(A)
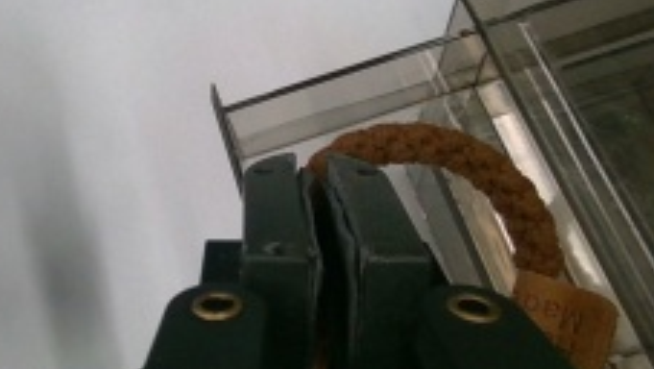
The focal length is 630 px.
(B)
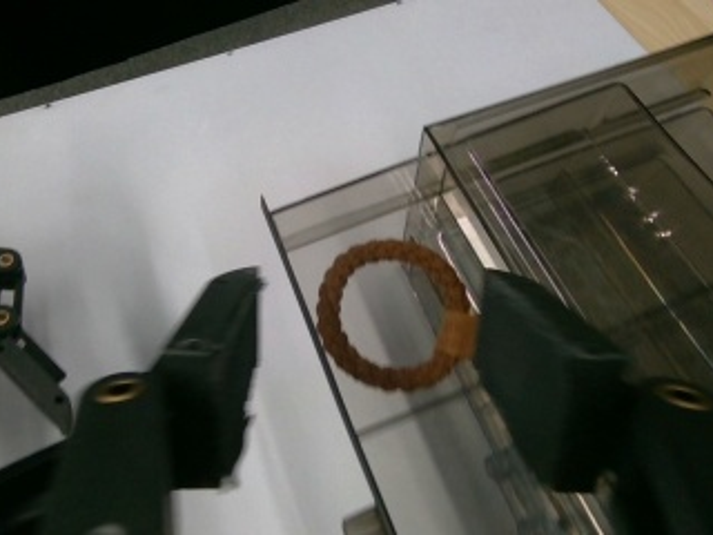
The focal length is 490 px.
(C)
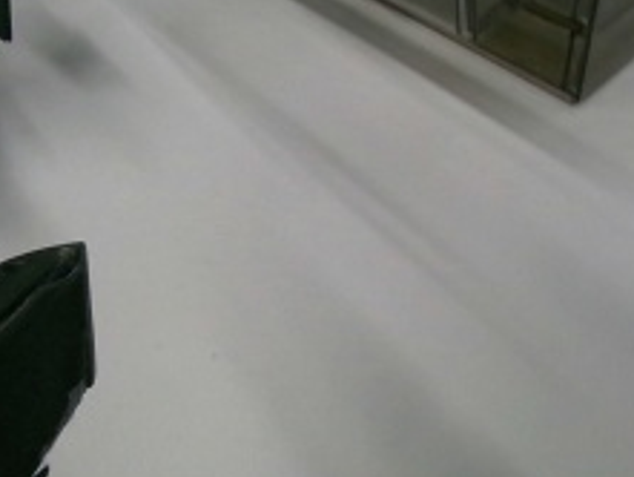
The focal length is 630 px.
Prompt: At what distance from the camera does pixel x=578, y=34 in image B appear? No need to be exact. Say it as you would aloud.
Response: Thirty-three centimetres.

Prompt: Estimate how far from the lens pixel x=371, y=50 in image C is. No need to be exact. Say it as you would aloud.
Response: Thirty centimetres.

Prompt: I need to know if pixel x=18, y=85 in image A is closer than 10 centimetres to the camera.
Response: No.

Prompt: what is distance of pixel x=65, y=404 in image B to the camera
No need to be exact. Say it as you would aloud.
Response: Sixteen centimetres.

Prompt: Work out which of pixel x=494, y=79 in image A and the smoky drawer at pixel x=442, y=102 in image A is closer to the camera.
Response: Pixel x=494, y=79 in image A.

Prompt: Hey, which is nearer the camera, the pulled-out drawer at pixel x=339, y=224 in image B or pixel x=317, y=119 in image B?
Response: The pulled-out drawer at pixel x=339, y=224 in image B.

